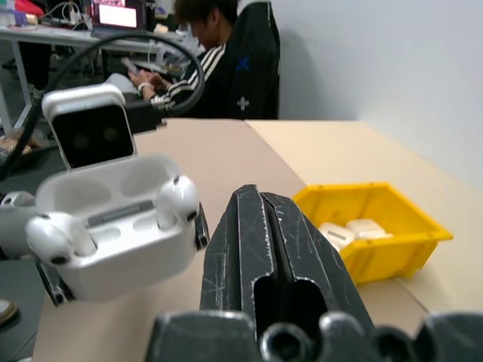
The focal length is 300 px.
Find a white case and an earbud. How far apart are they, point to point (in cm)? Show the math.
White case: pixel (138, 256), depth ~ 12.5 cm
Earbud: pixel (176, 199), depth ~ 12.1 cm
Difference across the image ~ 3.0 cm
Depth difference = 12.5 - 12.1 = 0.4 cm
Total distance = sqrt(difference across the image**2 + depth difference**2) = sqrt(3.0**2 + 0.4**2) = 3.0 cm
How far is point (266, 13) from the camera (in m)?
1.055
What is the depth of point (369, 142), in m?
0.799
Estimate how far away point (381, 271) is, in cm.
35.0
